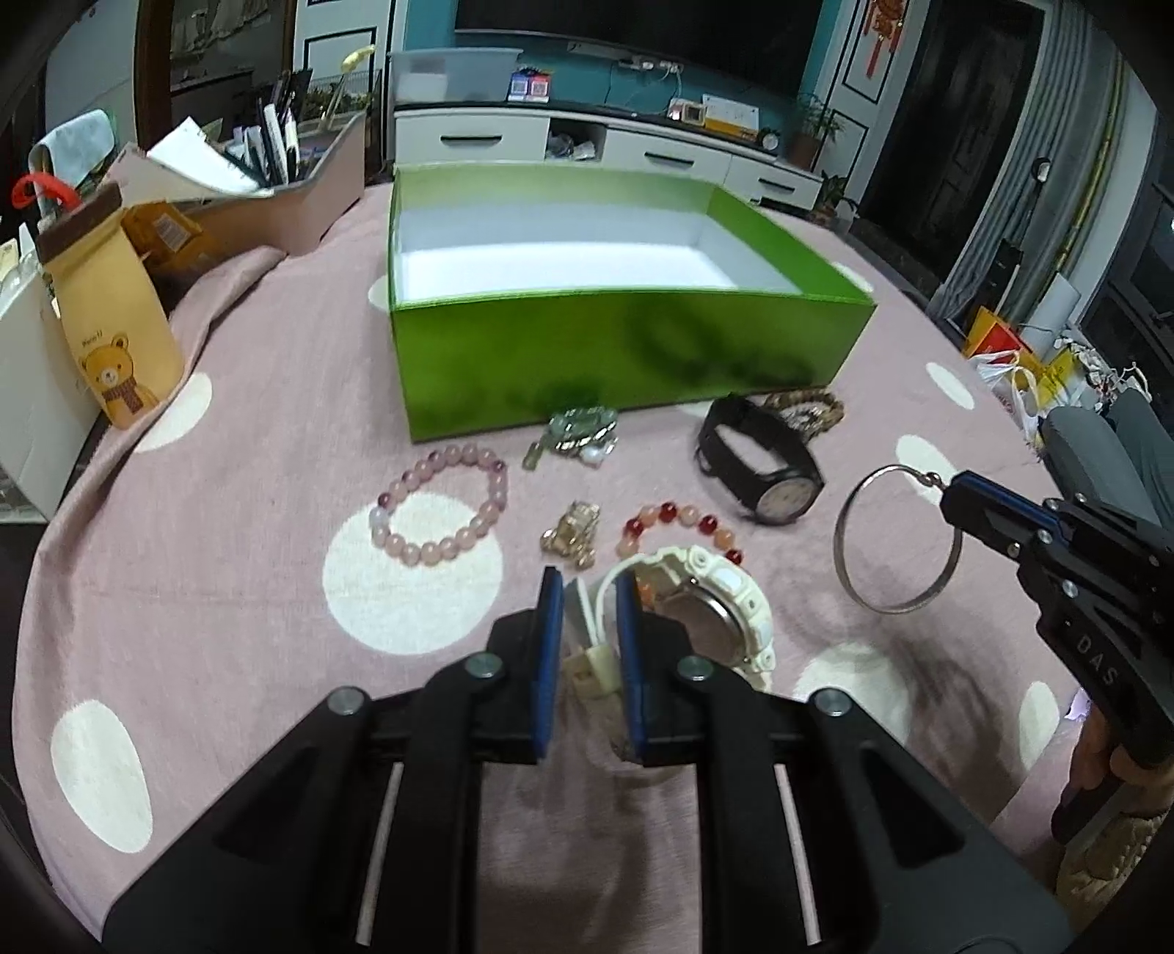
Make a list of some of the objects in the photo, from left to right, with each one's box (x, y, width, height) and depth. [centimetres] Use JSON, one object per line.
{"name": "green box", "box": [388, 164, 487, 277], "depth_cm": 15.6}
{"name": "red bead bracelet", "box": [616, 501, 128, 64], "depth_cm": 19.3}
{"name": "black wristwatch", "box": [696, 395, 128, 130], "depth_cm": 18.8}

